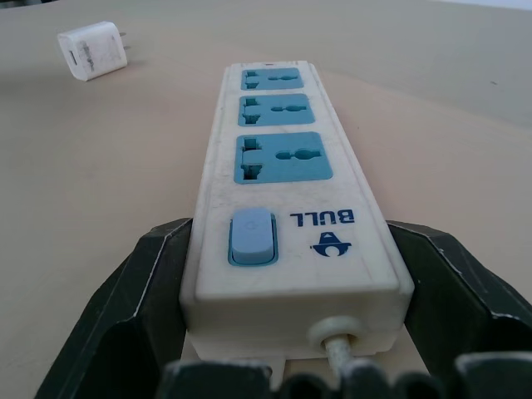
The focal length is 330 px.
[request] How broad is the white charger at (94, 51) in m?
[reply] Around 0.052m.
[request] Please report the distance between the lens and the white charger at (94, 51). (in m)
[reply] Around 0.289m.
